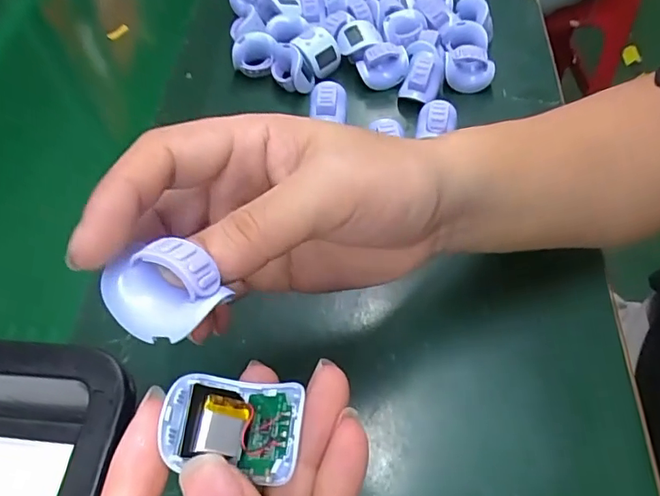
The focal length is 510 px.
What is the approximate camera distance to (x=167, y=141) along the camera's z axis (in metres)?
0.180

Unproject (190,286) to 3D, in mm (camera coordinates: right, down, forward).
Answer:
(-44, 12, 161)

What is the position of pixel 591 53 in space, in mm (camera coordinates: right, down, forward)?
(545, -404, 1056)

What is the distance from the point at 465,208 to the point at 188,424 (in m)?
0.147

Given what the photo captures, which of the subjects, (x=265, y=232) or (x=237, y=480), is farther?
(x=265, y=232)

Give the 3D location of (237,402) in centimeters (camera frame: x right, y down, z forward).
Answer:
(-3.0, 4.9, 16.3)

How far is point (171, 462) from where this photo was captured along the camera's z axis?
0.490 feet

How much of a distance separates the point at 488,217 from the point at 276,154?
108mm

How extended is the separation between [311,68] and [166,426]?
33.9 centimetres

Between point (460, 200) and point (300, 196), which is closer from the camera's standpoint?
point (300, 196)

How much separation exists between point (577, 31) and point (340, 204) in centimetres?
110.4

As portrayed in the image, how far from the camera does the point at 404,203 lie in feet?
0.635

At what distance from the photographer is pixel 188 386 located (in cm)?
15.9

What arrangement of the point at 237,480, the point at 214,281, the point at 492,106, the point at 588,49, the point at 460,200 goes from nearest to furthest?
the point at 237,480
the point at 214,281
the point at 460,200
the point at 492,106
the point at 588,49

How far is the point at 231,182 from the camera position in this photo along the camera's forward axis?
20.1 cm

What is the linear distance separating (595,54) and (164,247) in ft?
3.801

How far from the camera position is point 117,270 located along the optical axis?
6.56 inches

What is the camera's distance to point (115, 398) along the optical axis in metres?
0.215

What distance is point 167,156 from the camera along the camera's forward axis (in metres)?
0.176

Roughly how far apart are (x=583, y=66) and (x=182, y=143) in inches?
44.18

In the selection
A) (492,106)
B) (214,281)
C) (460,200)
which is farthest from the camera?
(492,106)

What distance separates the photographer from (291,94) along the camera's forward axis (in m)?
0.429

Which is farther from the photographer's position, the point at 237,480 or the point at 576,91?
the point at 576,91
